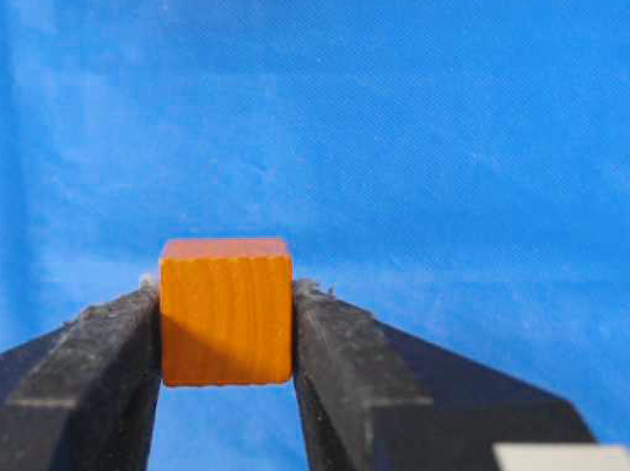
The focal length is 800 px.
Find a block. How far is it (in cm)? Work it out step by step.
Location: (225, 287)
Endpoints: (161, 312), (291, 312)
Size in pixels = 291 − 161 = 130 px
Physical size ≈ 2.4 cm
Distance from the camera = focal length × physical size / size in pixels = 800 × 2.4 / 130 = 14.8 cm
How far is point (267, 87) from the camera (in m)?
0.311
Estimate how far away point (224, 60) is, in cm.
30.9
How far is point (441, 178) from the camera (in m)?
0.316
